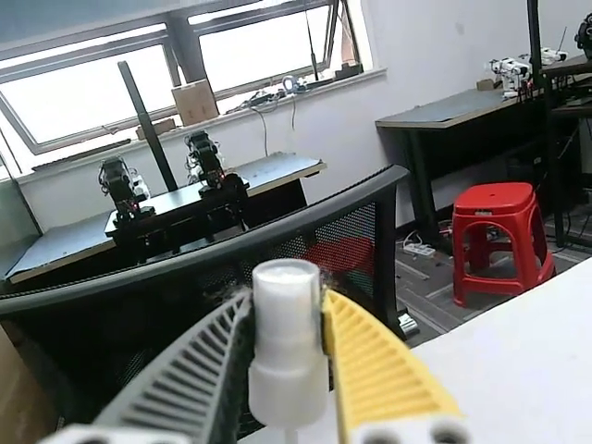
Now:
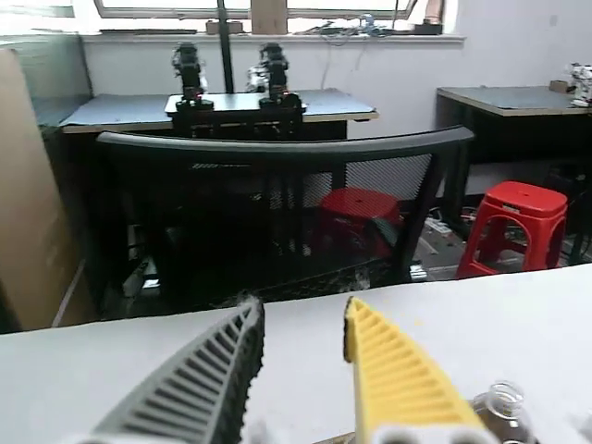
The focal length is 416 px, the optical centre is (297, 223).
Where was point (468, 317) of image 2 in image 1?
[478, 388]
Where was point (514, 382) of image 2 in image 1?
out of view
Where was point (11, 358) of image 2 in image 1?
out of view
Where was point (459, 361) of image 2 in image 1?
out of view
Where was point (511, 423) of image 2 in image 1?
out of view
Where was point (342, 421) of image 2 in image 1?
out of view
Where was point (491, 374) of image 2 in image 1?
out of view
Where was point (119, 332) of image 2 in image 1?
out of view
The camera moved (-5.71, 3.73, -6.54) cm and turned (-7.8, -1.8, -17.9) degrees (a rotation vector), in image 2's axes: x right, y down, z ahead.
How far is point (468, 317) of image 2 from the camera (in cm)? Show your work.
Same point in image 1: (478, 388)
Lens distortion: small
Corrected for the turn = (478, 388) rotated by (7.8, 1.8, 17.9) degrees = (435, 375)
Shift in y = 375 − 317 = 58 px
Pixels from centre = 375 − 223 = 152 px
Depth = (focal length × move down − pixels from centre × move ahead) ÷ shift = (416 × 3.73 − 152 × (-6.54)) ÷ 58 = (1551.68 − (-994.08)) ÷ 58 = 2545.76 ÷ 58 = 43.9 cm
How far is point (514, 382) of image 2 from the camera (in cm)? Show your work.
Same point in image 1: out of view, so can't triangulate
Estimated depth ≈ 37.2 cm
